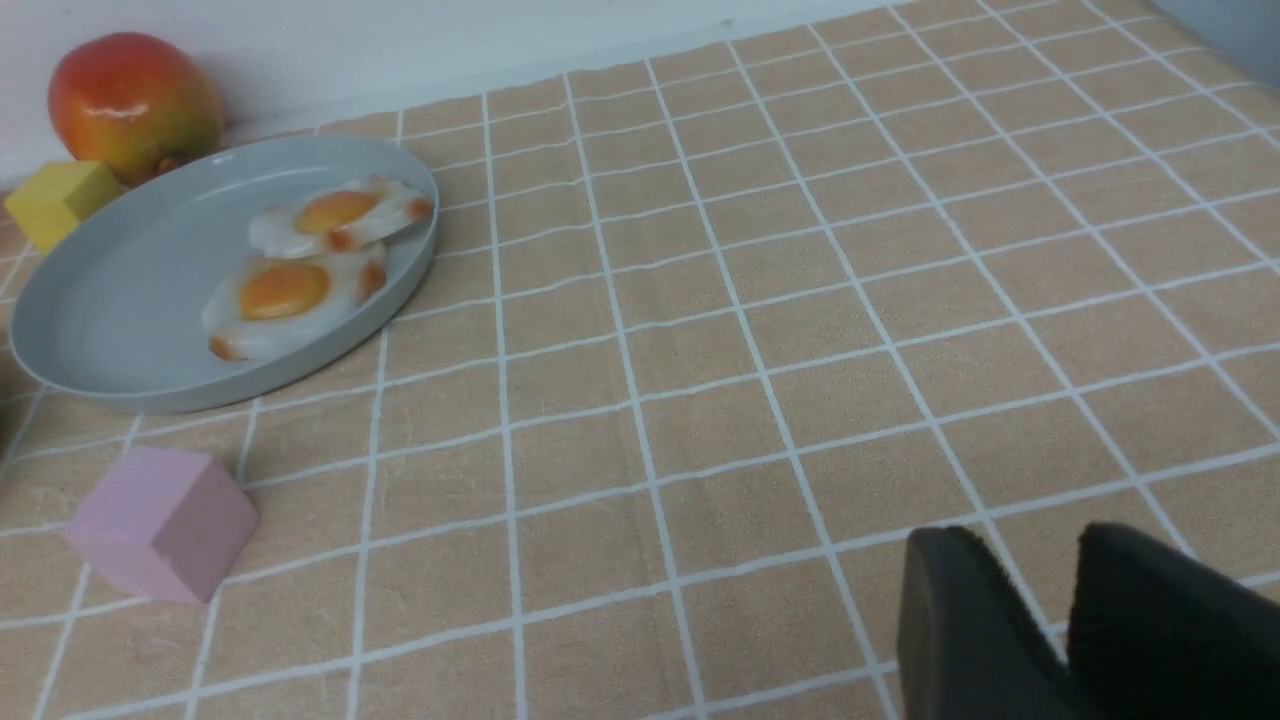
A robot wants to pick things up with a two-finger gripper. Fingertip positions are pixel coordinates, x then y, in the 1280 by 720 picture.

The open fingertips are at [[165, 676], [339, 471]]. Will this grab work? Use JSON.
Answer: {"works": false, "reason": "slips"}

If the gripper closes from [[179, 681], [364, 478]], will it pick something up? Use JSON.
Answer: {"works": false, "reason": "misses"}

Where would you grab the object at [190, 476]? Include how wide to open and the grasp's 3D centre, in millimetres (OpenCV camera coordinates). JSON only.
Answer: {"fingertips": [[103, 640], [263, 461]], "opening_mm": 73, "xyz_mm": [-153, 55, 297]}

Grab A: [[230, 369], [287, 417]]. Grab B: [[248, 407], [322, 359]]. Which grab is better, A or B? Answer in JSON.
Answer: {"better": "A", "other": "too_narrow"}

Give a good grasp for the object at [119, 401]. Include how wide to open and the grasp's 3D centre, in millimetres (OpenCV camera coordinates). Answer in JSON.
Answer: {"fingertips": [[228, 449], [265, 352]], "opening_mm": 52, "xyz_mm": [-158, 8, 350]}

